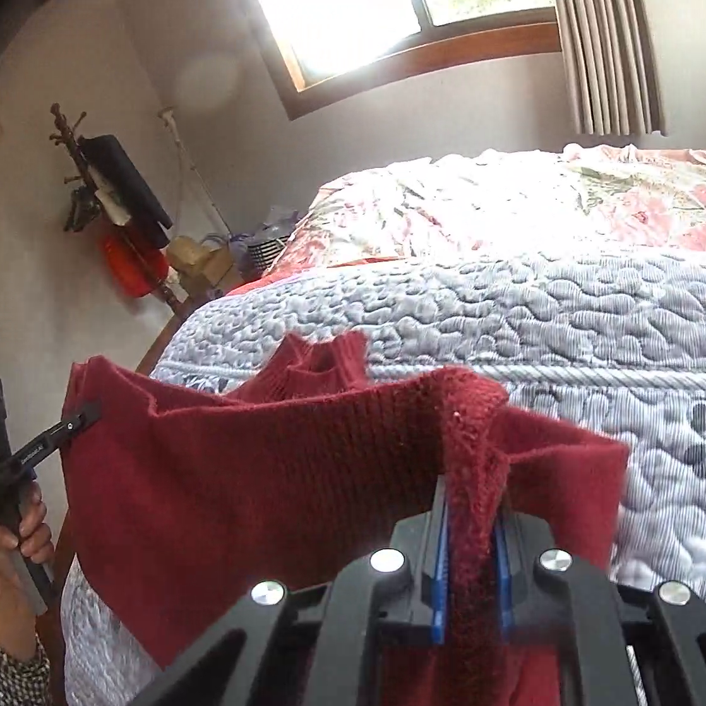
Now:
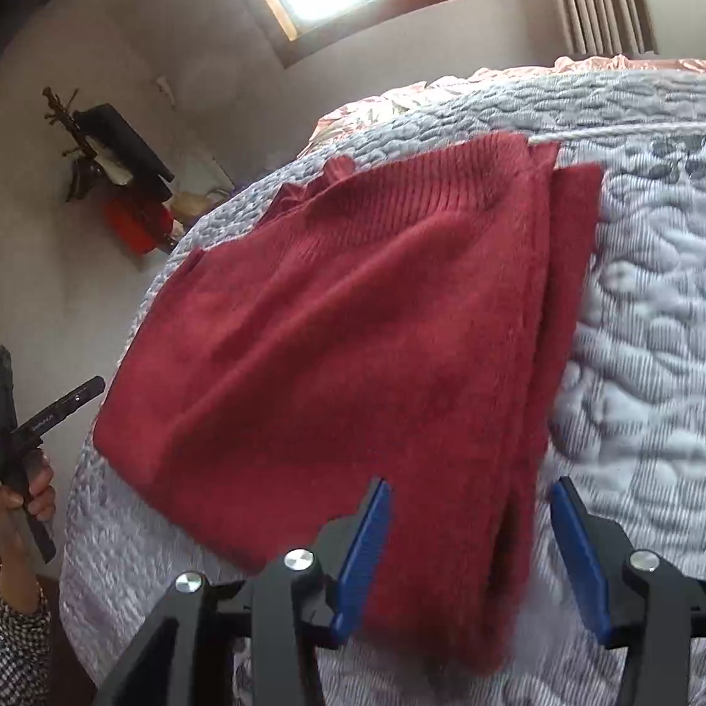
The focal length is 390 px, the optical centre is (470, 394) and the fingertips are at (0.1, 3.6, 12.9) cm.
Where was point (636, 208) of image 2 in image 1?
[664, 503]
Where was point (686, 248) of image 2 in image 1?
[701, 557]
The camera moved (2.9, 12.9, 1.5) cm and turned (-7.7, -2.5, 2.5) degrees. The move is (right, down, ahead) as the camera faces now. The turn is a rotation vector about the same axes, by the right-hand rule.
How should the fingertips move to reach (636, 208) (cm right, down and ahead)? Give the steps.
Match in image 1: (664, 503)
Lens distortion: too large to triangulate
Depth ≈ 17.8 cm
Right of the camera ≈ 8.9 cm
Down from the camera ≈ -10.0 cm
Offset = (right, down, depth) − fingertips = (8.9, -10.0, 17.8) − (0.1, 3.6, 12.9) = (8.8, -13.6, 4.9) cm
Would closing now pinch that exact spot? no
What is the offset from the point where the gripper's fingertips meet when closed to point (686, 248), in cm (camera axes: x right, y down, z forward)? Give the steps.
Match in image 1: (701, 557)
Lens distortion: too large to triangulate
Depth ≈ 15.9 cm
Right of the camera ≈ 10.5 cm
Down from the camera ≈ -7.1 cm
Offset = (right, down, depth) − fingertips = (10.5, -7.1, 15.9) − (0.1, 3.6, 12.9) = (10.4, -10.7, 3.0) cm
Would closing now pinch that exact spot? no
